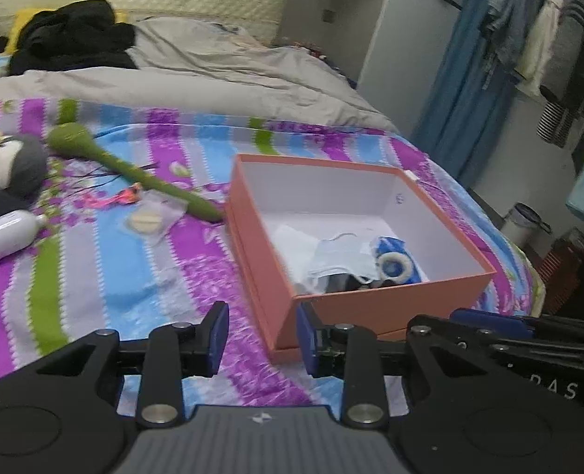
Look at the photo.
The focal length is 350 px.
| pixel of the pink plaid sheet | no pink plaid sheet in view |
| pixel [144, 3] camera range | 1513mm |
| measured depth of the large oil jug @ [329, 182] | no large oil jug in this image |
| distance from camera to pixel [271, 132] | 847mm |
